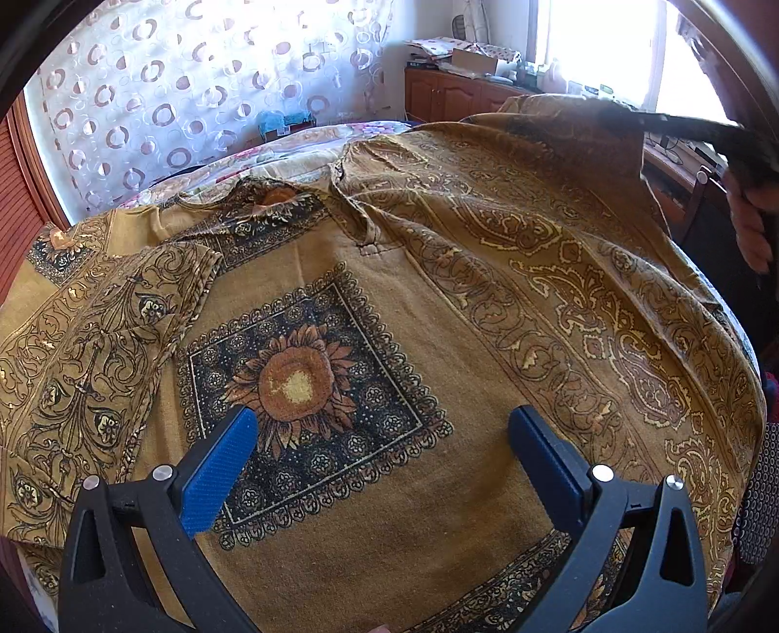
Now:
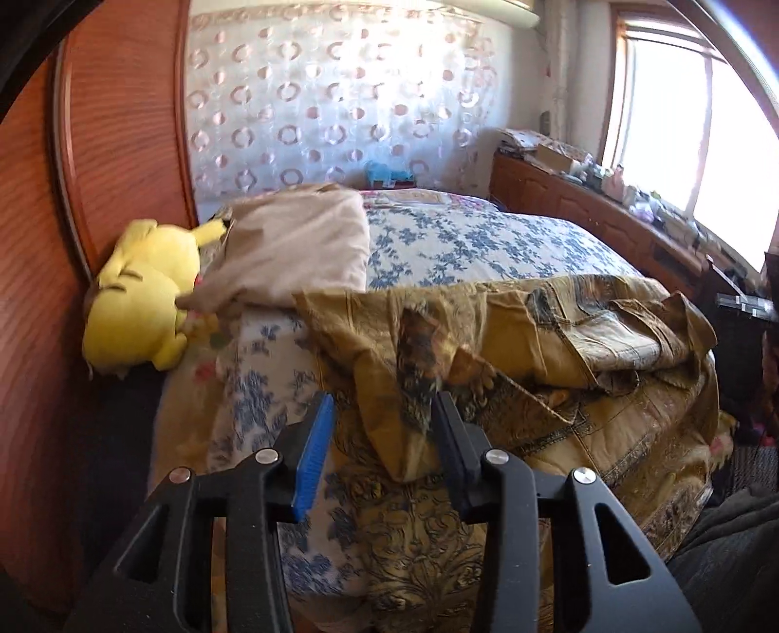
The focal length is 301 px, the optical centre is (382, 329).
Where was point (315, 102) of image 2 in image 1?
[183, 70]
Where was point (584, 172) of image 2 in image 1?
[514, 71]
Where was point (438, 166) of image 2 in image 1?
[340, 97]
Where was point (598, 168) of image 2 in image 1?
[529, 65]
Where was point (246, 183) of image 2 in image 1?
[135, 182]
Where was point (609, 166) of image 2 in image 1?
[543, 61]
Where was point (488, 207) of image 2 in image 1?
[401, 128]
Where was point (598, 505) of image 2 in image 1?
on the gripper
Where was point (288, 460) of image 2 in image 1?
on the gripper
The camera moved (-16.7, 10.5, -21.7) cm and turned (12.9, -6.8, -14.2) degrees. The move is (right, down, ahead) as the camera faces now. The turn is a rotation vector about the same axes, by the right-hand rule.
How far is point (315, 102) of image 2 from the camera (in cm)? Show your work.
In image 1: (183, 70)
Lens distortion: too large to triangulate
Depth by eye ≈ 153.8 cm
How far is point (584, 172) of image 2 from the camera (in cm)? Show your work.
In image 1: (514, 71)
Lens distortion: too large to triangulate
Depth by eye ≈ 146.9 cm
